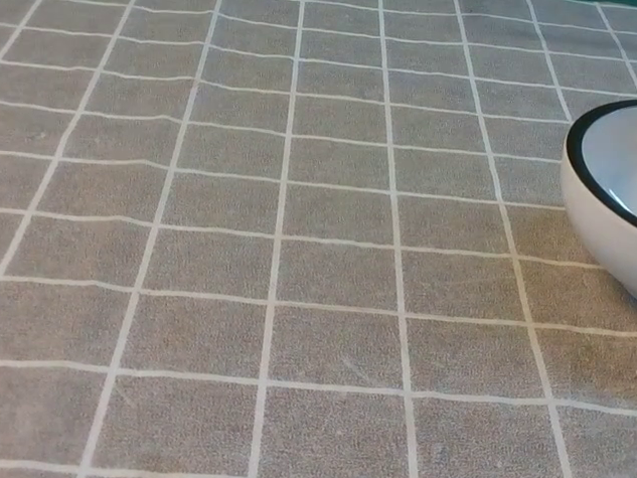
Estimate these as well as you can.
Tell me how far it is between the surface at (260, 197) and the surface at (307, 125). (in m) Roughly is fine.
0.06 m.
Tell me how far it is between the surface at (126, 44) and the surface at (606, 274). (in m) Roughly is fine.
0.27 m.
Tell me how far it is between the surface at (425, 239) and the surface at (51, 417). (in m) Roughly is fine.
0.16 m.
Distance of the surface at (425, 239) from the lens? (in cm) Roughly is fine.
37 cm.
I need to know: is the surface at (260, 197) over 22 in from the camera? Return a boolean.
False
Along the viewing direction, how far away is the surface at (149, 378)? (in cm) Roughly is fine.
29 cm.
